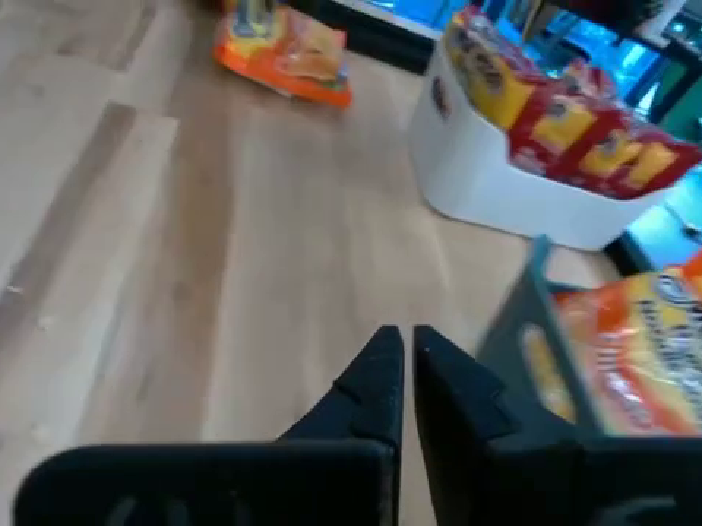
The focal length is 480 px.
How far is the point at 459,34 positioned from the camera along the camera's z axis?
342 millimetres

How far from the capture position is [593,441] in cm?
3.8

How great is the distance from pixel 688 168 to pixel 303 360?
1.053 feet

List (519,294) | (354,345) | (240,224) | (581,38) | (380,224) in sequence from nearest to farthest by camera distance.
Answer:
1. (519,294)
2. (354,345)
3. (240,224)
4. (380,224)
5. (581,38)

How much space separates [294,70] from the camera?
377 millimetres

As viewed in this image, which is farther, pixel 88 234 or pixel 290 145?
pixel 290 145

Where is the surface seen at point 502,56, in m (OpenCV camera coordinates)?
(0.100, -0.136, 0.308)

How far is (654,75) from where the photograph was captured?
10.956 ft

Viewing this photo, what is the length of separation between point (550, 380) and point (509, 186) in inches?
7.14

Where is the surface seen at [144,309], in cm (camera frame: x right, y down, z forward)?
(-9.4, 2.1, 21.8)

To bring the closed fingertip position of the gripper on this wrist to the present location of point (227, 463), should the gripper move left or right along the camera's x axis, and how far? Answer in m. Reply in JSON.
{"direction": "left", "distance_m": 0.023}

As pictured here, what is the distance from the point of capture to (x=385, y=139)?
410 mm

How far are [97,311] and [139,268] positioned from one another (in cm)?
3.1

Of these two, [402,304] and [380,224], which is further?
[380,224]

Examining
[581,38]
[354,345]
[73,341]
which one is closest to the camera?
[73,341]

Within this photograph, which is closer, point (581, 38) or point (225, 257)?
point (225, 257)

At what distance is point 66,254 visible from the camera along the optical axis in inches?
8.77

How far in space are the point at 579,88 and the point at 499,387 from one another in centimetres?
37.1

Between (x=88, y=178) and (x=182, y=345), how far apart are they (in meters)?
0.116

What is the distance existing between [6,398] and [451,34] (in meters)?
0.349

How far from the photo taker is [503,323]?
0.229m

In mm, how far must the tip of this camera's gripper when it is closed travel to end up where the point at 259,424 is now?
117

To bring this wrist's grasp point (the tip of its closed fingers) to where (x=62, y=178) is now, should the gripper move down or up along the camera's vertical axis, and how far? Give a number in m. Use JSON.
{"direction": "up", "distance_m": 0.063}

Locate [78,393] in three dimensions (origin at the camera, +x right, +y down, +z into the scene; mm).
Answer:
(-104, 50, 184)

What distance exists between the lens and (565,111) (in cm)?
32.3

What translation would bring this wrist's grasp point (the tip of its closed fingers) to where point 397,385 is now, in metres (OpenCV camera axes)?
(-0.007, 0.000, -0.035)

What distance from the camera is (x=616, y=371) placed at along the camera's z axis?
0.215 metres
